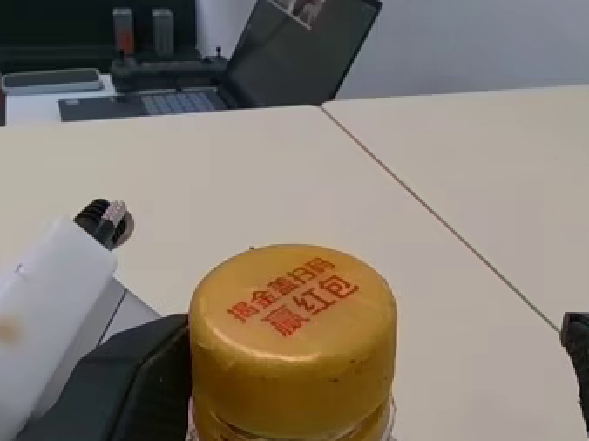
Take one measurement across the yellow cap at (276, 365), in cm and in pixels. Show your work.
Actual size ≈ 2.6 cm
Endpoints: (192, 365), (392, 365)
Size in pixels = 392 - 192 = 200 px
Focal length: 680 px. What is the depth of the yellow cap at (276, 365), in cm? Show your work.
Distance from the camera = focal length · actual size / size in pixels = 680 · 2.6 / 200 = 8.8 cm
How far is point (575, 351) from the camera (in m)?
0.097
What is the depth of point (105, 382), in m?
0.074
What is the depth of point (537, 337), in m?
0.343
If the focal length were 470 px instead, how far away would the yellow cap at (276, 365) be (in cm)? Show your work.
Distance from the camera = focal length · actual size / size in pixels = 470 · 2.6 / 200 = 6.1 cm
